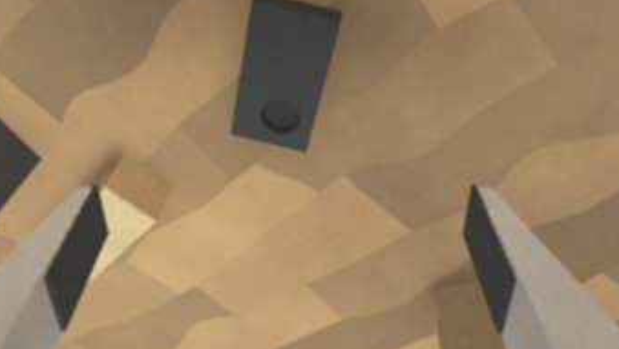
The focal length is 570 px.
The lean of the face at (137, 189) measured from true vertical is 0°.
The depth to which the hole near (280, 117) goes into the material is 0.6 cm.
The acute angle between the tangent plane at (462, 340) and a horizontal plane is 90°.
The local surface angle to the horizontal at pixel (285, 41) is 0°.
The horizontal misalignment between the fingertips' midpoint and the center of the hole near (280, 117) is 2.8 cm.
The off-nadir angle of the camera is 40°.
